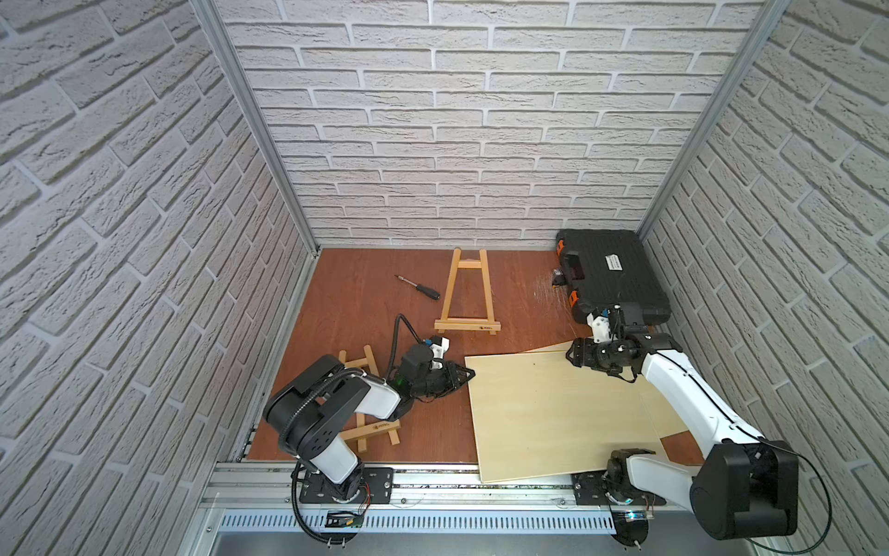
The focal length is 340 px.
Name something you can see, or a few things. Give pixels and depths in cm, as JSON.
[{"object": "black screwdriver", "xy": [431, 293], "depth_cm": 109.0}, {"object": "small black orange tool", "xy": [559, 279], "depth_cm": 113.1}]
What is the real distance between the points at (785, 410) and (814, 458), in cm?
8.8
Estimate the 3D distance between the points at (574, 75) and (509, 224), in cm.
49.5
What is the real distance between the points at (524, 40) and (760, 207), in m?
0.646
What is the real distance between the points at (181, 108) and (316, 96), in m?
0.304
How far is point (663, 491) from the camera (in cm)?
55.6
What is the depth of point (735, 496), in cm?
40.2
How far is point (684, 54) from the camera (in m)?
0.789
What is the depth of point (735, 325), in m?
0.810
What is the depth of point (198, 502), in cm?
72.8
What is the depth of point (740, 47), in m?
0.773
